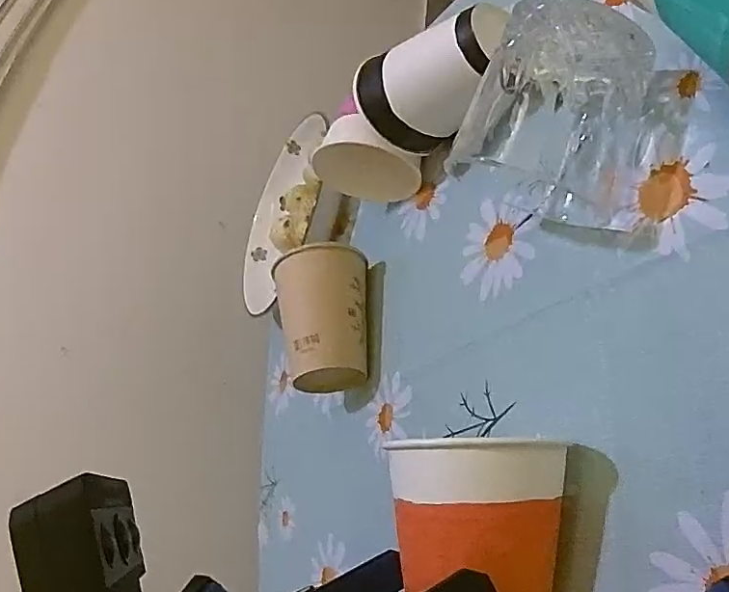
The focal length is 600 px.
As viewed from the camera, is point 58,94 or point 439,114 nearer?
point 439,114

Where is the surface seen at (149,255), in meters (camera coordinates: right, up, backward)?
(-0.328, 0.072, -0.867)

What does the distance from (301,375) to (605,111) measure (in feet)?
0.794

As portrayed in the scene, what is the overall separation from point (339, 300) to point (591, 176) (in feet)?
0.630

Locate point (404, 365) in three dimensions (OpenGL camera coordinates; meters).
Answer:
(0.024, -0.043, -0.361)

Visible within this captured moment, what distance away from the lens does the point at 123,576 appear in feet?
0.558

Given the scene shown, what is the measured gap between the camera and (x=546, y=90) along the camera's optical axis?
0.735ft

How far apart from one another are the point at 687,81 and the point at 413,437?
0.238m

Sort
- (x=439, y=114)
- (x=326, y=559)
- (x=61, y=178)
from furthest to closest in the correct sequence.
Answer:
(x=61, y=178), (x=326, y=559), (x=439, y=114)

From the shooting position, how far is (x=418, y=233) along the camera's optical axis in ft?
1.271

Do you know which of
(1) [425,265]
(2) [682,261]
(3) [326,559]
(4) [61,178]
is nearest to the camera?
(2) [682,261]

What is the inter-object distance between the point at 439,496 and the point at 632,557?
0.246 feet

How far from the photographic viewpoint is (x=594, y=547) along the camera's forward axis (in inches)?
7.80

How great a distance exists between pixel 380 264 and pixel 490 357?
0.508 ft

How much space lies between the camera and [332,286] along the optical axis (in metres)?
0.393

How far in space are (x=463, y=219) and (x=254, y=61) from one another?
92.0cm

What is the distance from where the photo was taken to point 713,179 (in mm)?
194

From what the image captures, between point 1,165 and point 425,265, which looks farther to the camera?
point 1,165

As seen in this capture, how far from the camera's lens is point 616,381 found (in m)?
0.213

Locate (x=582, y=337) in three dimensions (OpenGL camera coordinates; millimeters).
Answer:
(91, -16, -235)

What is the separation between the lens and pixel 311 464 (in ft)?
1.485

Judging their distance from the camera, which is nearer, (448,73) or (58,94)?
(448,73)

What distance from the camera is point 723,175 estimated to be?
0.190 meters
